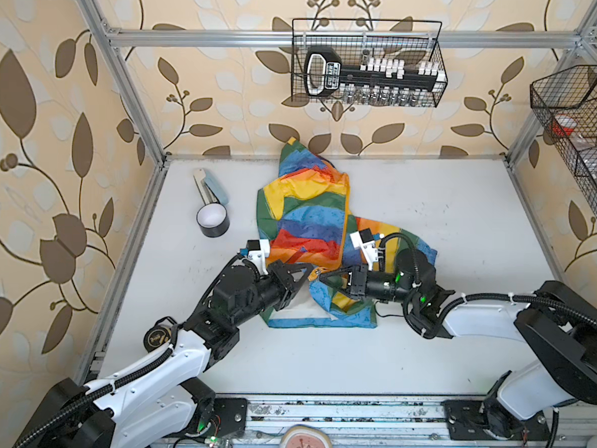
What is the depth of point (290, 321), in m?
0.89
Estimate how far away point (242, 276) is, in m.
0.63
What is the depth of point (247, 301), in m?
0.65
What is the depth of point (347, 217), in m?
1.04
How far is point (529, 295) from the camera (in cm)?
52.0
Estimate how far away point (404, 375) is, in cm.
82.1
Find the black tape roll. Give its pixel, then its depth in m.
(212, 219), 1.077 m
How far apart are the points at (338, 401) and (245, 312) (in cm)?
30.8
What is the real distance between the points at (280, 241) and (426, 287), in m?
0.42
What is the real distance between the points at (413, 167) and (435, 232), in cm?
26.1
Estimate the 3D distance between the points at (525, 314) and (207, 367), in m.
0.48
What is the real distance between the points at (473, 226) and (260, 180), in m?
0.65
